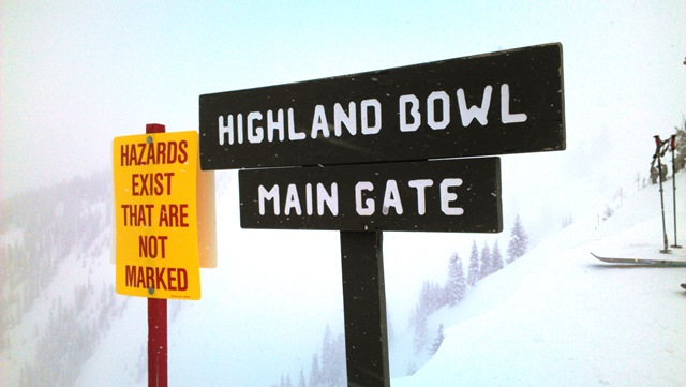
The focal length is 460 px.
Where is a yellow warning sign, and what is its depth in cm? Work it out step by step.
Position in the image: (157, 214)
Edge pixels: (154, 133), (159, 296)
Apparent size = √((159 - 154)² + (296 - 133)²) = 163 px
Physical size ≈ 50.0 cm
Distance from the camera = focal length · physical size / apparent size = 460 · 50.0 / 163 = 141.1 cm
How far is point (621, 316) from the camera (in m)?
1.751
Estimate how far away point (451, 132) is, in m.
0.952
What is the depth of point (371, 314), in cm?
106.4
